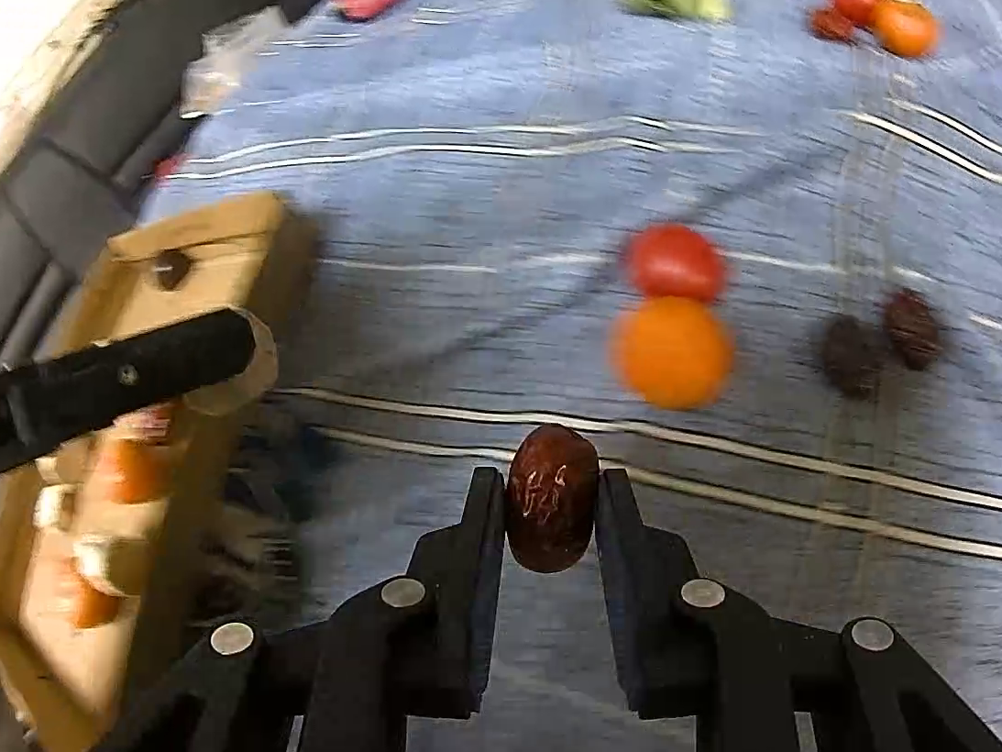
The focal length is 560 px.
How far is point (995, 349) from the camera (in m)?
0.14
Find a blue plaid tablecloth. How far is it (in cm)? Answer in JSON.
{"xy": [963, 217], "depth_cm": 16.6}
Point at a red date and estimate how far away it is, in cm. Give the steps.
Position in the image: (551, 510)
Endpoints: (543, 573), (558, 425)
Apparent size = sqrt((558 - 543)^2 + (573 - 425)^2) = 149 px
Physical size ≈ 3.2 cm
Depth = focal length * physical size / apparent size = 560 * 3.2 / 149 = 12.0 cm
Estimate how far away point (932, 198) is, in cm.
17.4
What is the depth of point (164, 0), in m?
0.83
